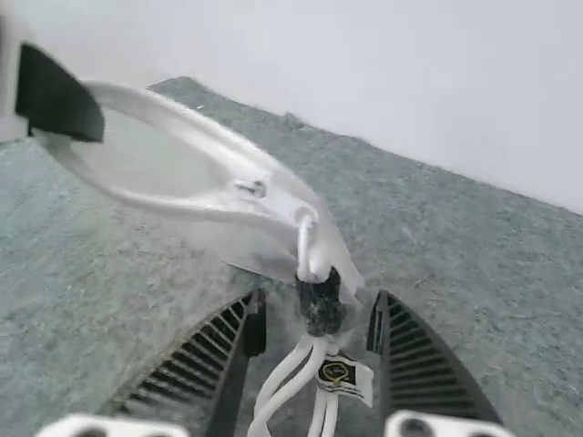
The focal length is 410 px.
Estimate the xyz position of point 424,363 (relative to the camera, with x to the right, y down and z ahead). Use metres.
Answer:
(0.029, 0.033, 0.094)

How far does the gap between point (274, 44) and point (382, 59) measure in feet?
0.478

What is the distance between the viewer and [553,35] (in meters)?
0.331

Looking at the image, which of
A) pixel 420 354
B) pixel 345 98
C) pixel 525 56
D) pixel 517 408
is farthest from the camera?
pixel 345 98

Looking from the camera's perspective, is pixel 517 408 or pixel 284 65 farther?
pixel 284 65

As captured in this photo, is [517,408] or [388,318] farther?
[517,408]

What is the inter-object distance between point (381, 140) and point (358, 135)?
0.100 feet

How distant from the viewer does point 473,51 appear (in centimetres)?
37.4

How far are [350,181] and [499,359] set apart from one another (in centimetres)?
22.0

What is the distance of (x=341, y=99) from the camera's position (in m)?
0.491

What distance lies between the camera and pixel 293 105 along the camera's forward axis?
0.536 meters

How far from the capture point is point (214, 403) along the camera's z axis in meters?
0.085

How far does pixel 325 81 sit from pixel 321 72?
0.46 inches

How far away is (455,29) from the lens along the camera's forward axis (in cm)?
37.2

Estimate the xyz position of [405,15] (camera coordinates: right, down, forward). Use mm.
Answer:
(101, -194, 391)

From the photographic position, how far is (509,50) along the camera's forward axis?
35.6 centimetres

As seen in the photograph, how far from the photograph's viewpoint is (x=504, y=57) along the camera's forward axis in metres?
0.362

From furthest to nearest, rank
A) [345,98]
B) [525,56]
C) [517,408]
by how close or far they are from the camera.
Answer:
1. [345,98]
2. [525,56]
3. [517,408]

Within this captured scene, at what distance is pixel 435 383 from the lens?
8.8 cm

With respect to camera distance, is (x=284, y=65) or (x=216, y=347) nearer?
(x=216, y=347)

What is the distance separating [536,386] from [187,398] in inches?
9.63

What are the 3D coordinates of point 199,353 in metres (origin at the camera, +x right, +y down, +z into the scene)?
(-0.024, 0.033, 0.100)

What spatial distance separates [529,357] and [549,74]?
0.238 metres
